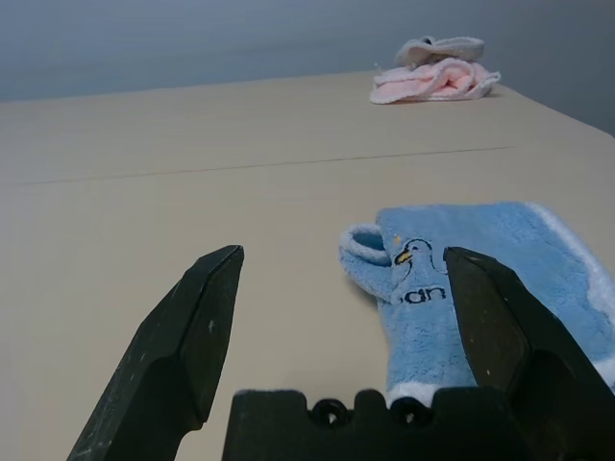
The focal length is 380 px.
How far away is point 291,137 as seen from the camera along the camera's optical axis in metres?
0.532

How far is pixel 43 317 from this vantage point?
0.795ft

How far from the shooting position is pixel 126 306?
246 mm

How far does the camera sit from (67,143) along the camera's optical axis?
1.986ft

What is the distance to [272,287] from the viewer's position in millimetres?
251

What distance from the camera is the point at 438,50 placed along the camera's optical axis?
25.12 inches

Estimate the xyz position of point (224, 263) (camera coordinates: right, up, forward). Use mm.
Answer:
(-22, -9, 105)

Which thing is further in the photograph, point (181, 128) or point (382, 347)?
point (181, 128)

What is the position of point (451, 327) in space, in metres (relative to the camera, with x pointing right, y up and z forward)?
(0.062, -0.041, 0.159)

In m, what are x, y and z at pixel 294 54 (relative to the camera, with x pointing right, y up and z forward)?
(-0.020, 0.413, 0.884)

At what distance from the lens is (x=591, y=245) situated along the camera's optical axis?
257 mm

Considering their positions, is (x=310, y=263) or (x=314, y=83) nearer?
(x=310, y=263)

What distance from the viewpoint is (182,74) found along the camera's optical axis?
89.9 centimetres

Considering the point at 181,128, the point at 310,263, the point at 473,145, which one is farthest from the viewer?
the point at 181,128

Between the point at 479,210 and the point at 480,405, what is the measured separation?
7.52 inches

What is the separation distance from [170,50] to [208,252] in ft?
2.451

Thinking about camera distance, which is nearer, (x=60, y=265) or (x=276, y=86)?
(x=60, y=265)

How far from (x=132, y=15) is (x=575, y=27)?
1046mm

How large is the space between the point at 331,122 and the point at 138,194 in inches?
12.16

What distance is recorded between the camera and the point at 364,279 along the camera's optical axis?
0.210m

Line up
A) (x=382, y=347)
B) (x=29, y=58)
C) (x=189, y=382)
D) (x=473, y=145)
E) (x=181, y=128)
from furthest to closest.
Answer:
(x=29, y=58)
(x=181, y=128)
(x=473, y=145)
(x=382, y=347)
(x=189, y=382)

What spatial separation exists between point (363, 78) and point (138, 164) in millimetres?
596

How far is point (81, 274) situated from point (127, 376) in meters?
0.252
